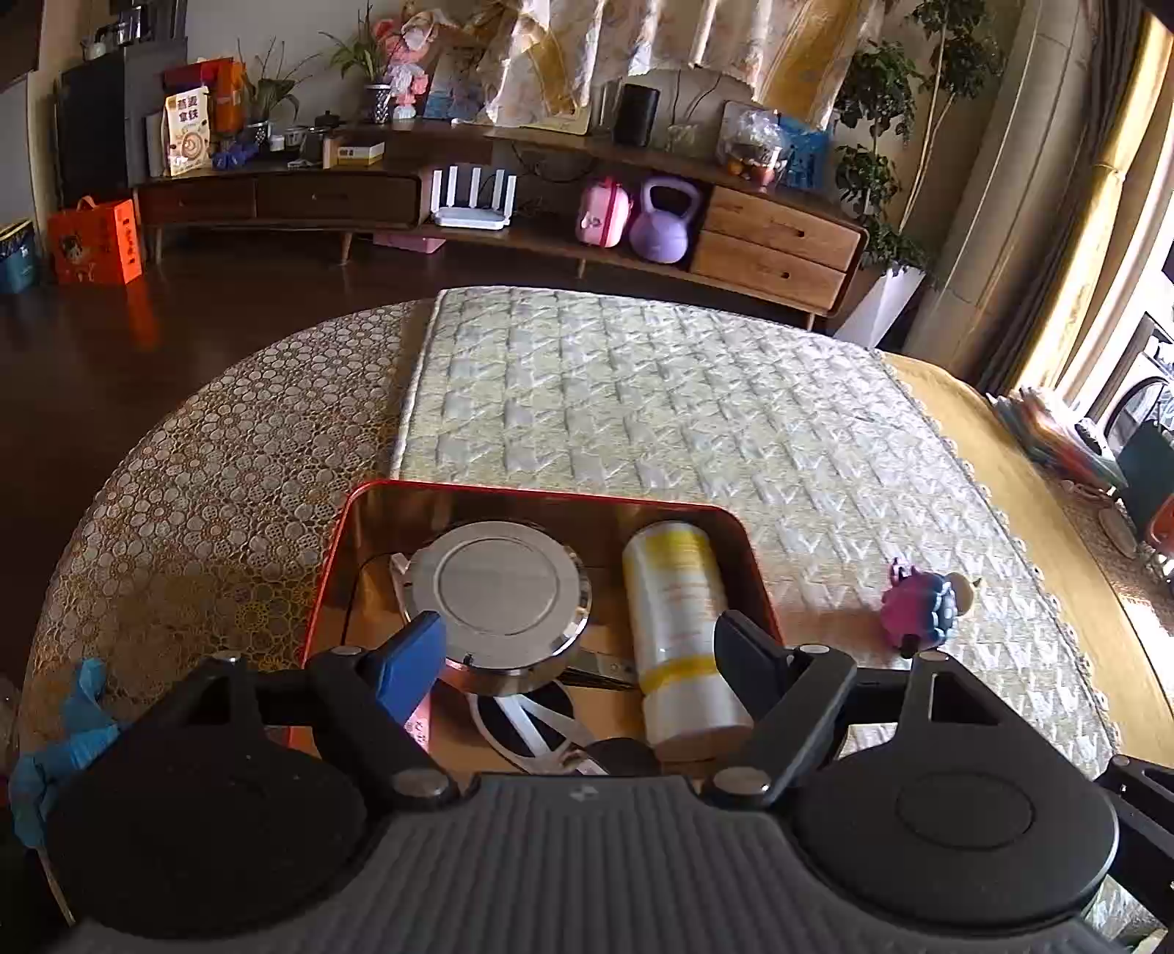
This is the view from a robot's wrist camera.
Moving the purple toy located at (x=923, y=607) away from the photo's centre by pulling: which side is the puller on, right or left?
right
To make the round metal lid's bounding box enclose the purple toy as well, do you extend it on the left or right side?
right
